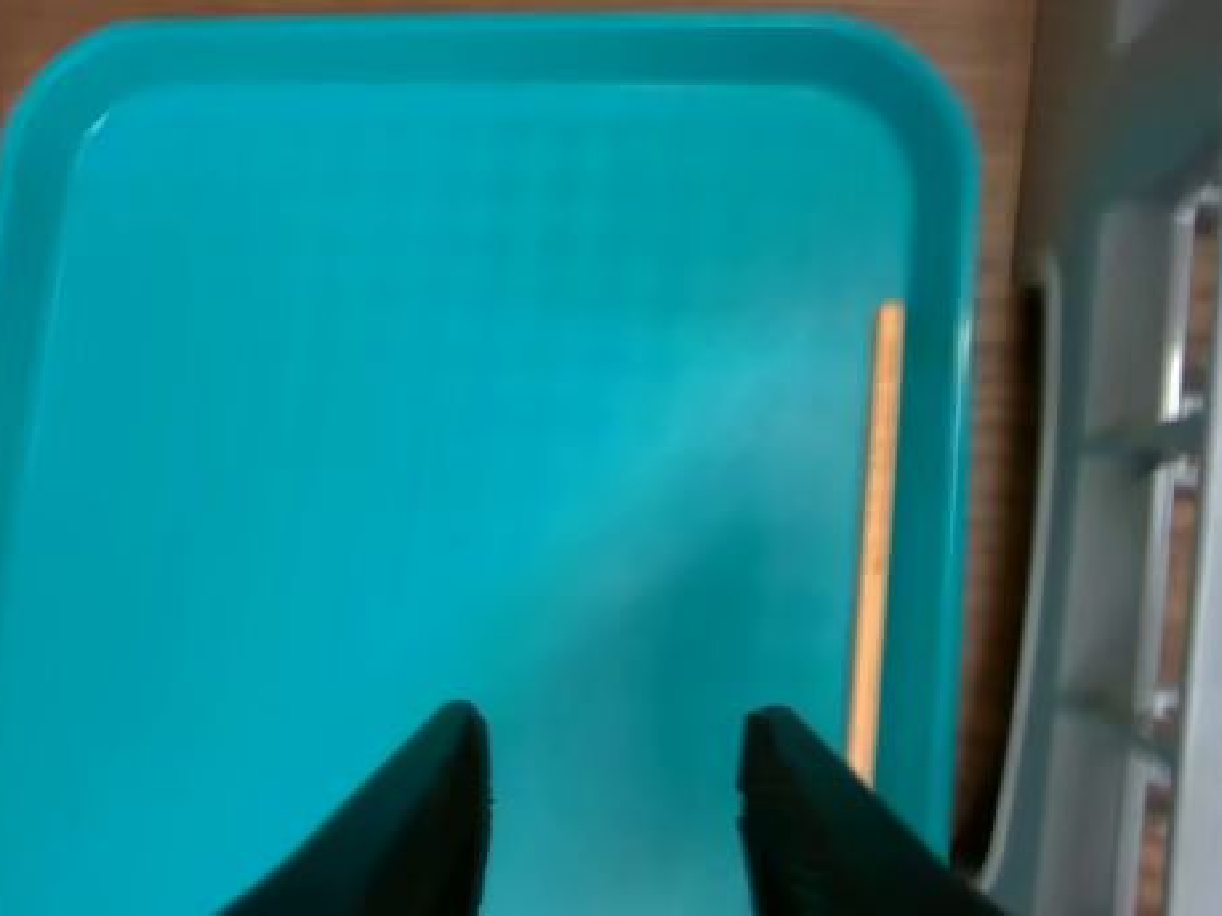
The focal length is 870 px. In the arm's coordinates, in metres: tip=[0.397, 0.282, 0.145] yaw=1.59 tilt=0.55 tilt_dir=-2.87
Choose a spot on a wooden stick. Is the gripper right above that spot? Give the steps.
Wooden stick: pixel (890, 320)
Going straight down, the gripper lands at: (692, 615)
Offset right in the image ≈ 0.054 m
Offset up in the image ≈ 0.079 m
Image right, in the arm's axes = (cos(yaw), sin(yaw)) = (cos(1.59), sin(1.59)) = (-0.019, 1.000)
Image up, in the arm's axes = (-sin(yaw), cos(yaw)) = (-1.000, -0.019)
Move = offset right × image right + offset up × image up = 0.054 × (-0.019, 1.000) + 0.079 × (-1.000, -0.019) = (-0.080, 0.052) m
New position = tip + move = (0.397, 0.282) + (-0.080, 0.052) = (0.317, 0.334) m
Length of the move = √((-0.080)² + 0.052²) = 0.095 m
Lined up (within 0.02 m)? 0.095 ≥ 0.02, so no
